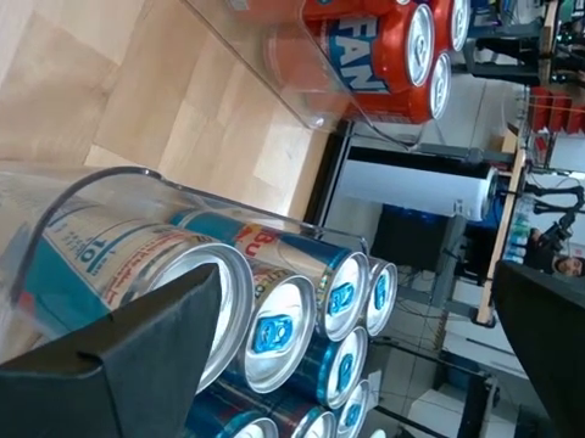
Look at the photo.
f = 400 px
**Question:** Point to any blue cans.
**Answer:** x=296, y=318

